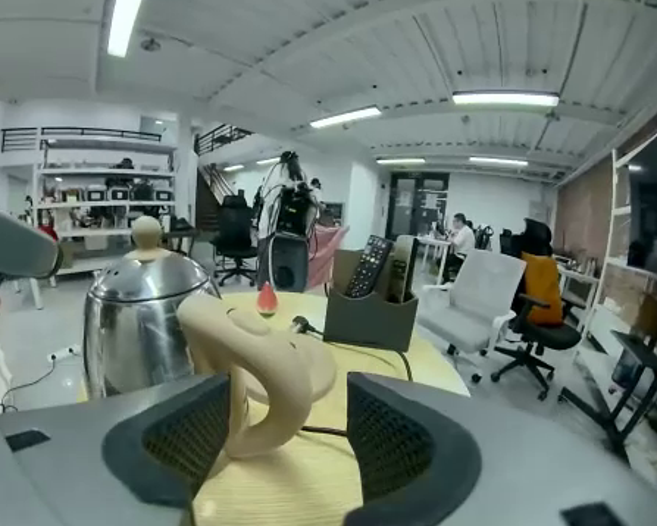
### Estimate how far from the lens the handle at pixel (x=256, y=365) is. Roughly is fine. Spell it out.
twelve centimetres

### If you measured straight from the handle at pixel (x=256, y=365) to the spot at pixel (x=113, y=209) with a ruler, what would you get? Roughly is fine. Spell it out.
three hundred eighty-one centimetres

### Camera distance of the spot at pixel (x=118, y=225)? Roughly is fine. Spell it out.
two hundred thirty-three centimetres

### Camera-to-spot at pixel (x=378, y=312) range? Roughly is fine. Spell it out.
forty centimetres

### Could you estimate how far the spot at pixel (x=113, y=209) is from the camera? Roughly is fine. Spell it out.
two hundred twenty-five centimetres

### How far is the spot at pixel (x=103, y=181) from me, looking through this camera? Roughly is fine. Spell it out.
two hundred six centimetres

